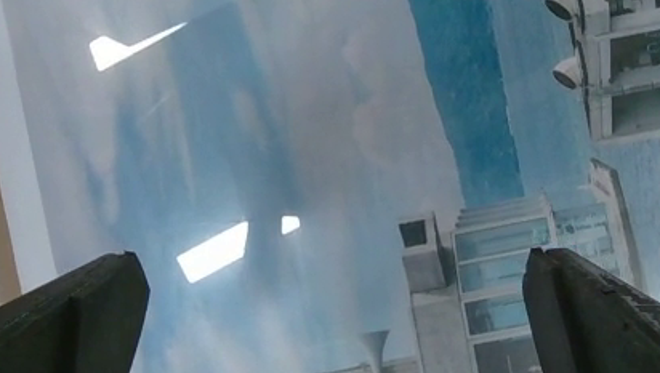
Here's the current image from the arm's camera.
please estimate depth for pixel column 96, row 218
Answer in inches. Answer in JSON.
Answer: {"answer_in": 10.2}
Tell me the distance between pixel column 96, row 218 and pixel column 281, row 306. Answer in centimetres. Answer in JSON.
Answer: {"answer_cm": 7.5}
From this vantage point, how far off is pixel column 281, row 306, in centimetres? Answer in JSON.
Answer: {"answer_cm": 25.8}
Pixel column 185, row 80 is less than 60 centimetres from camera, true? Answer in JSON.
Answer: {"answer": true}
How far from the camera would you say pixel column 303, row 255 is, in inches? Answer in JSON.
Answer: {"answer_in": 10.1}
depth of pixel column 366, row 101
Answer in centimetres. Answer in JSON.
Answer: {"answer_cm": 25.0}
